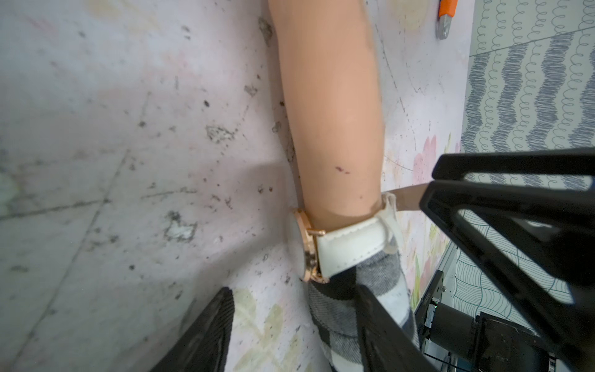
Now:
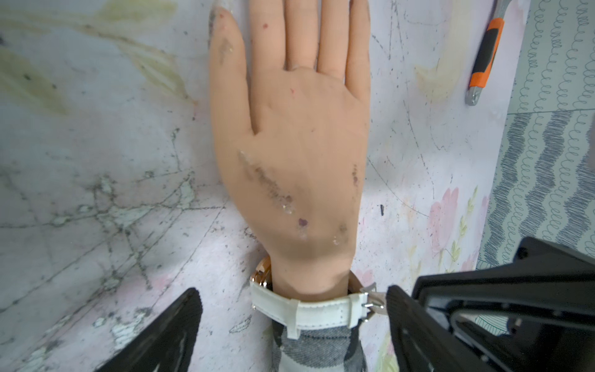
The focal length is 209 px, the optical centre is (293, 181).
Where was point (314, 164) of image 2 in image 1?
moved
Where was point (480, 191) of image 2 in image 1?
[453, 138]
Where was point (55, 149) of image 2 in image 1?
out of view
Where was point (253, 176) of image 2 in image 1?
moved
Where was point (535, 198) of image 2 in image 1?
[499, 137]
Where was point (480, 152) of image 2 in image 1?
[451, 96]
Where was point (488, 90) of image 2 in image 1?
[454, 24]
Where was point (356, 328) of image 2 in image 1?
moved
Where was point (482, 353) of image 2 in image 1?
moved
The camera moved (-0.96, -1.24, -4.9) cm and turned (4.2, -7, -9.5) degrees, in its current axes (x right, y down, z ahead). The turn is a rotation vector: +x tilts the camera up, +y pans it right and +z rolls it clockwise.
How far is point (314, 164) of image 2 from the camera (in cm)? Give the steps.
Same point in image 1: it moved, so can't triangulate
Depth by eye ~ 10.6 cm
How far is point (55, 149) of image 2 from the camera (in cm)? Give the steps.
Same point in image 1: out of view, so can't triangulate
Depth by eye ~ 7.9 cm
